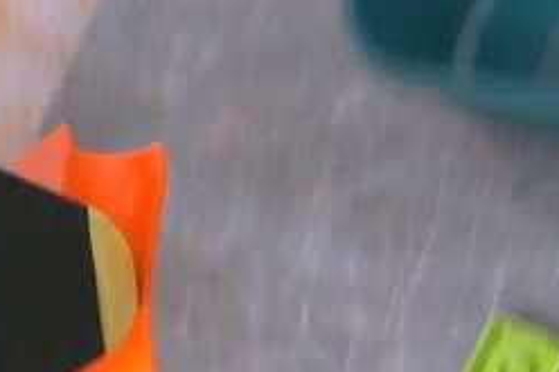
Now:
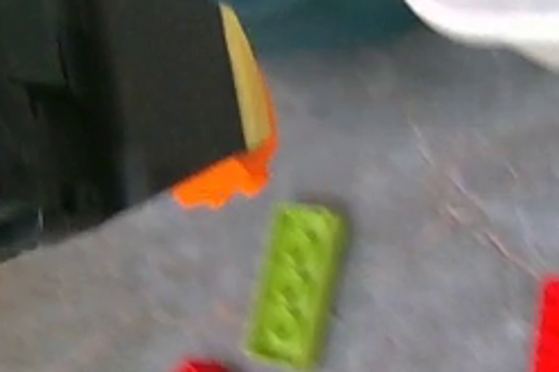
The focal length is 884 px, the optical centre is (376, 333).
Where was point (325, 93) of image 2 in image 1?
out of view
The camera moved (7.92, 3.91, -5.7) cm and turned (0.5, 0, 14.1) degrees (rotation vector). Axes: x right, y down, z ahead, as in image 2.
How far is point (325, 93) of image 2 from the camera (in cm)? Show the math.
In image 1: out of view, so can't triangulate
Depth by eye ≈ 37.4 cm
